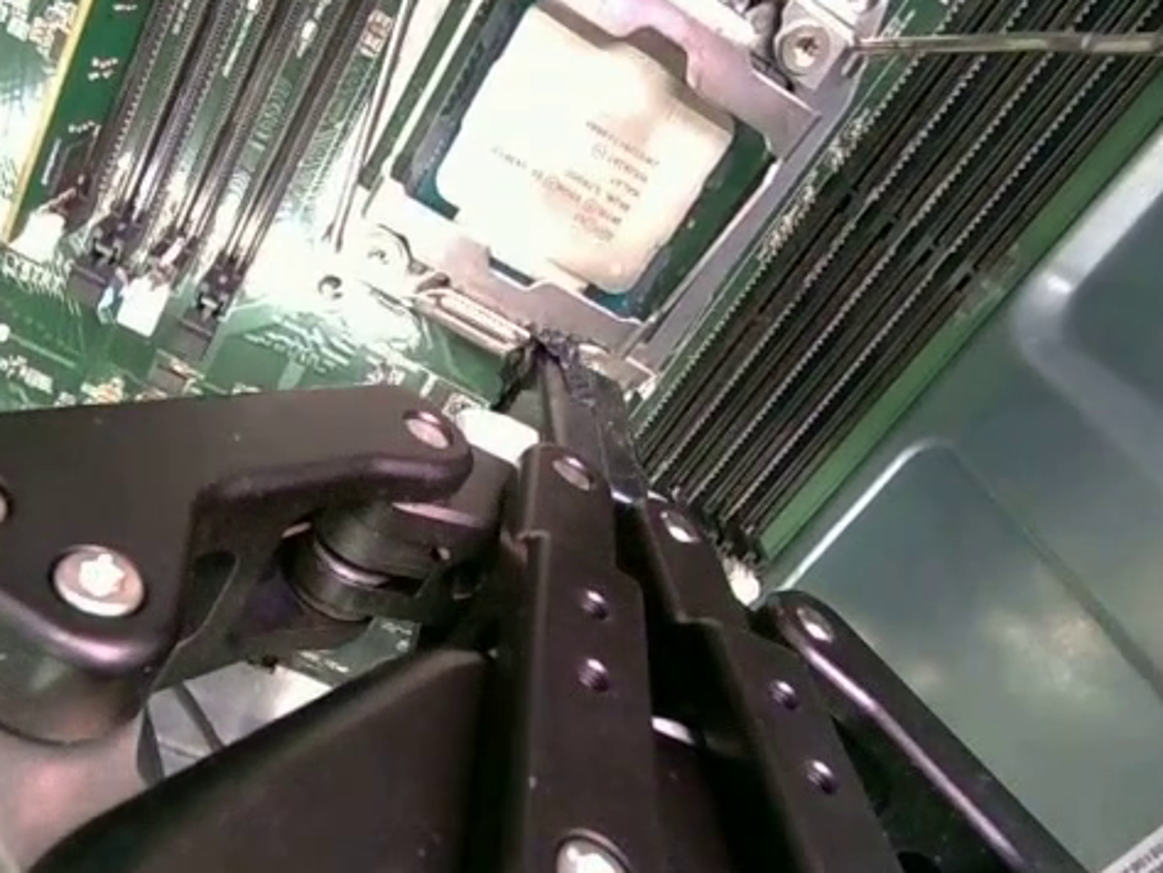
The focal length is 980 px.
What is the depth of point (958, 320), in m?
0.199
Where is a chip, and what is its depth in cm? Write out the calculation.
Position in the image: (585, 150)
Opposite edges: (510, 265), (643, 53)
Size in the image = sqrt((643 - 510)^2 + (265 - 53)^2) = 250 px
Actual size ≈ 4.4 cm
Distance = focal length * actual size / size in the image = 980 * 4.4 / 250 = 17.2 cm
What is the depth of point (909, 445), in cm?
20.8
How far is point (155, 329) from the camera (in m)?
0.180
